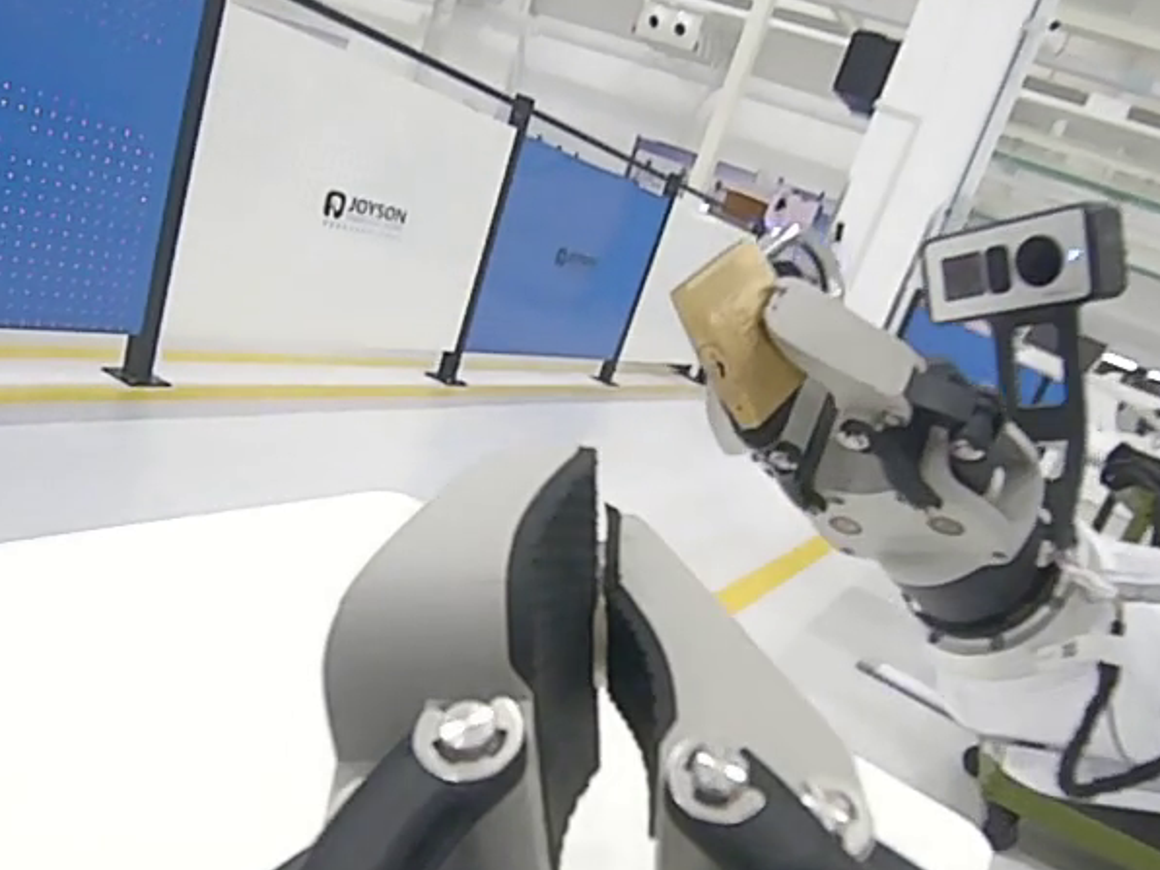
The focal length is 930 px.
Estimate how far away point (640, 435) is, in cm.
400.3
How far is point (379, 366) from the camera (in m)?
3.490
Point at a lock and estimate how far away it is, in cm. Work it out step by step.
Pixel: (731, 334)
Endpoints: (710, 263), (780, 408)
Apparent size = √((780 - 710)² + (408 - 263)²) = 161 px
Actual size ≈ 4.5 cm
Depth = focal length · actual size / apparent size = 930 · 4.5 / 161 = 26.0 cm
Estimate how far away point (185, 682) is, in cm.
50.5
